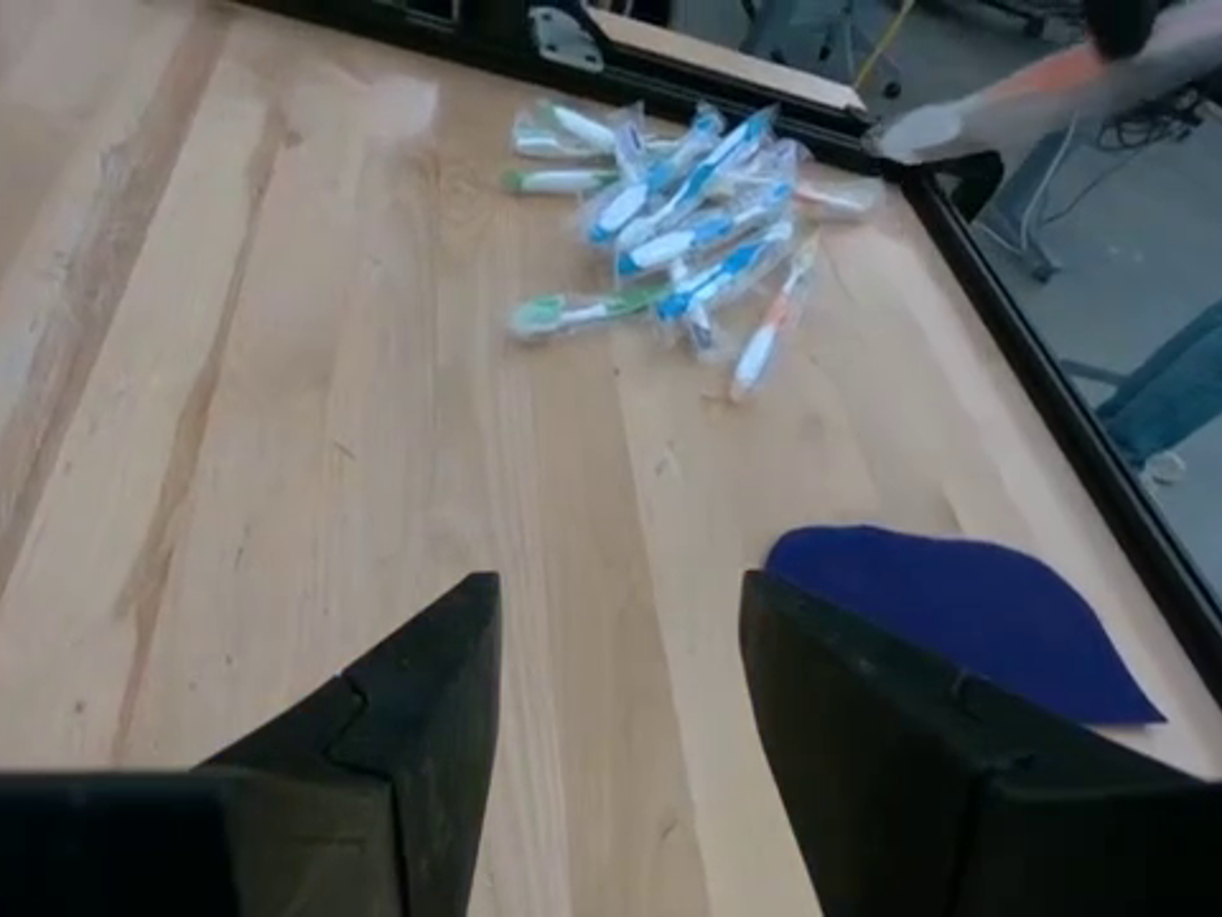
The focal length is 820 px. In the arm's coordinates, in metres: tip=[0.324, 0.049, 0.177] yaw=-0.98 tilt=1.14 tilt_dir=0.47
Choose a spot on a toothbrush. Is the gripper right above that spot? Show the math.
Toothbrush: pixel (553, 314)
Going straight down, the gripper lands: below the picture
Gap right in the picture ~ 0.041 m
Gap up in the picture ~ 0.294 m
Picture right, in the arm's axes = (cos(yaw), sin(yaw)) = (cos(-0.98), sin(-0.98)) = (0.557, -0.830)
Picture up, in the arm's axes = (-sin(yaw), cos(yaw)) = (0.830, 0.557)
Move = gap right * picture right + gap up * picture up = 0.041 * (0.557, -0.830) + 0.294 * (0.830, 0.557) = (0.267, 0.130) m
Target = tip + move = (0.324, 0.049) + (0.267, 0.130) = (0.591, 0.179) m
Length of the move = sqrt(0.267**2 + 0.130**2) = 0.297 m
Lined up (within 0.02 m)? 0.297 >= 0.02, so no
